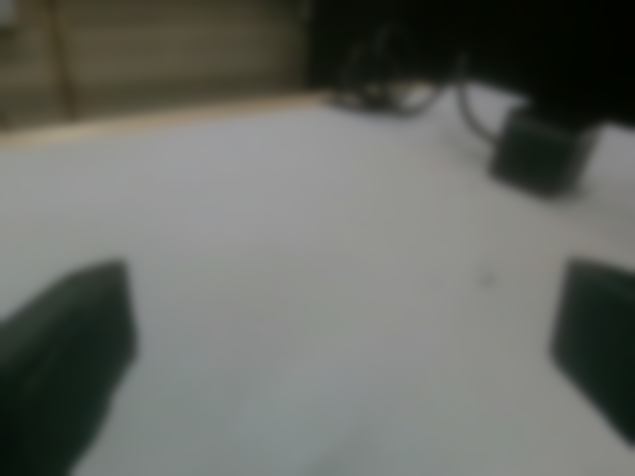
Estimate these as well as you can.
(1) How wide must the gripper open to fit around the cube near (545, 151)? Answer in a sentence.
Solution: The cube near (545, 151) has a width of 72 mm.
